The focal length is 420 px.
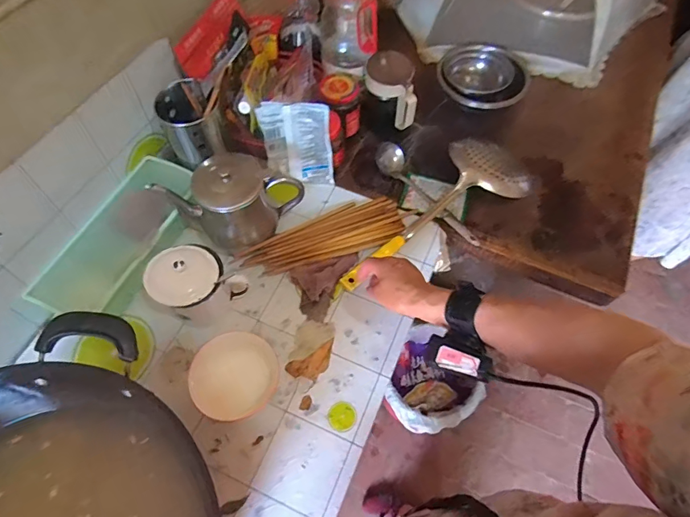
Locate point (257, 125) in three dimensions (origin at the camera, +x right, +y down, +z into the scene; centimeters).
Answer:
(-14.6, -22.2, 70.7)

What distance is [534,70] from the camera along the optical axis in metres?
1.020

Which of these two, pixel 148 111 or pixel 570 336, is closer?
pixel 570 336

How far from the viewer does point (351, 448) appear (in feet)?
1.855

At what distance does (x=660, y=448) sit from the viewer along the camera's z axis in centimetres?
23.3

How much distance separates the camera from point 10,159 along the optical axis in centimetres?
50.6

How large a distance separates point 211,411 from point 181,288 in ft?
0.560

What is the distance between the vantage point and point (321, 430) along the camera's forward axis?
1.880 ft

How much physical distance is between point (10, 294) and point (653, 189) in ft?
4.603

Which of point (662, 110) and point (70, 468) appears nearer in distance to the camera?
point (70, 468)

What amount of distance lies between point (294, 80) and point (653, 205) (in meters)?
1.026

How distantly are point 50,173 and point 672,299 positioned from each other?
1968mm

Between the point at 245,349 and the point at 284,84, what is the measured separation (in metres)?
0.502

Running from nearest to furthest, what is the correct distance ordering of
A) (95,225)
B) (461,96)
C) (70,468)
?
(70,468) < (95,225) < (461,96)

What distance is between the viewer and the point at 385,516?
1082 millimetres

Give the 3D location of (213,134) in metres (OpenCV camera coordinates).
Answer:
(-0.211, -0.200, 0.680)

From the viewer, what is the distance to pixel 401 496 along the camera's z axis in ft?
3.620

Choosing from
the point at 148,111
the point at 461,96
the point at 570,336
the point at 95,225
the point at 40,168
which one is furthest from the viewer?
the point at 461,96

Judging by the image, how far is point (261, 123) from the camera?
691 mm

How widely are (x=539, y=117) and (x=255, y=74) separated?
0.599m

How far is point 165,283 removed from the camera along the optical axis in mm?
574

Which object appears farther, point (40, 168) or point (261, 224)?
point (261, 224)

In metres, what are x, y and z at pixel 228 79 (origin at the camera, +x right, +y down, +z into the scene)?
(-0.200, -0.305, 0.723)
